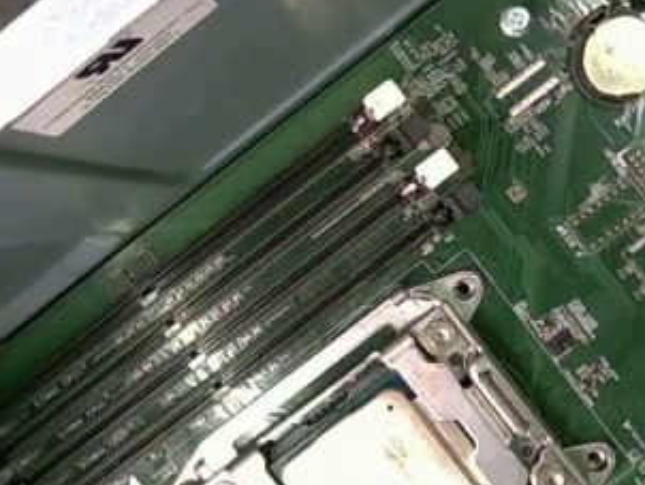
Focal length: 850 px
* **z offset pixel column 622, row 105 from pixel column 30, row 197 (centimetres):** 7.0
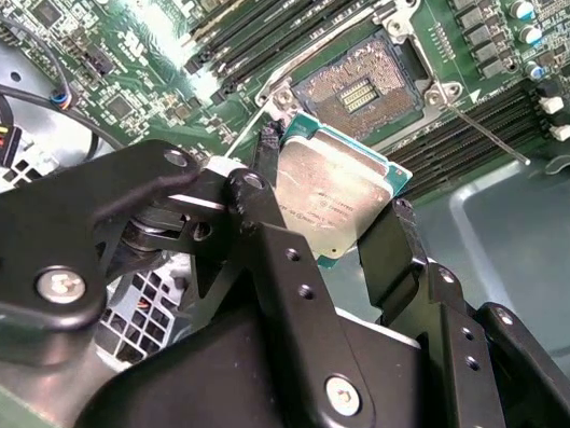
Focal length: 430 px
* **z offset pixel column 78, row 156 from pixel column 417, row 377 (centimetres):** 20.7
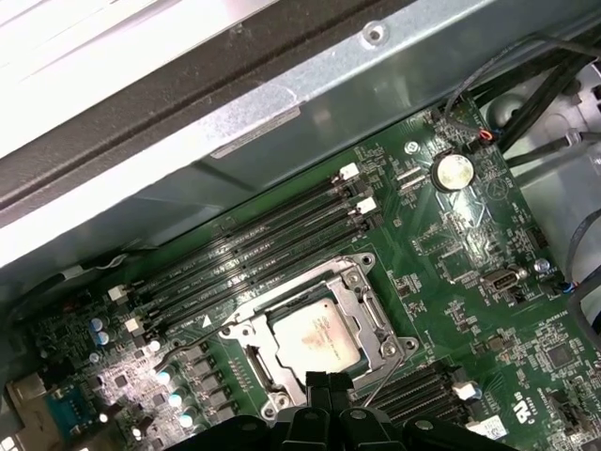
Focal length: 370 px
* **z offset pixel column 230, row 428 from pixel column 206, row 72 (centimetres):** 2.8
